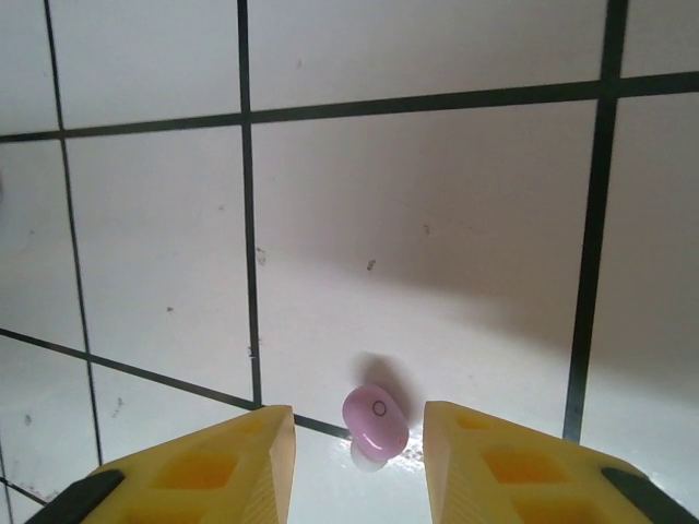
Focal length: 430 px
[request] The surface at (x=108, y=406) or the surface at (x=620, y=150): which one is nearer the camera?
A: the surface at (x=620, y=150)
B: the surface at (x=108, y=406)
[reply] A
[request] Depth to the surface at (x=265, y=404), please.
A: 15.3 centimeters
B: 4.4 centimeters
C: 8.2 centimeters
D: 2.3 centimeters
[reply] A
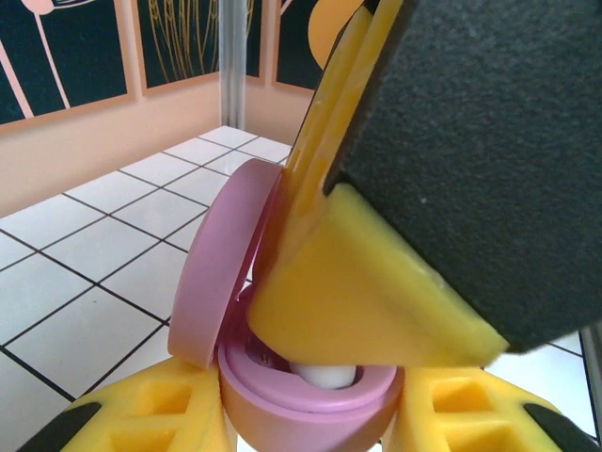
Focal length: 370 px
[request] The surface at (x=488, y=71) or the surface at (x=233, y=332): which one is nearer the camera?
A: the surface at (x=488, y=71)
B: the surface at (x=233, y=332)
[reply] A
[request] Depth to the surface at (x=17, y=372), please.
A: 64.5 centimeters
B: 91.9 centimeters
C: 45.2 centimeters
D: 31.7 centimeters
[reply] D
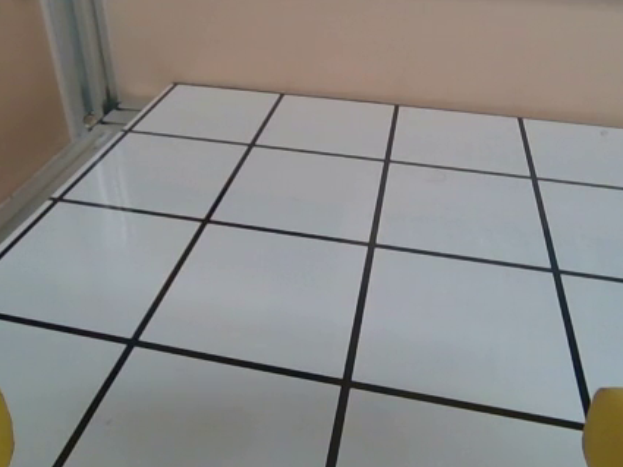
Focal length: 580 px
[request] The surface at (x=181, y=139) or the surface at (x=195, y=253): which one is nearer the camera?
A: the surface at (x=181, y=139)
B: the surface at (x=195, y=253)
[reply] B
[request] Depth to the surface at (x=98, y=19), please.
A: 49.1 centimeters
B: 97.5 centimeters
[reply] A
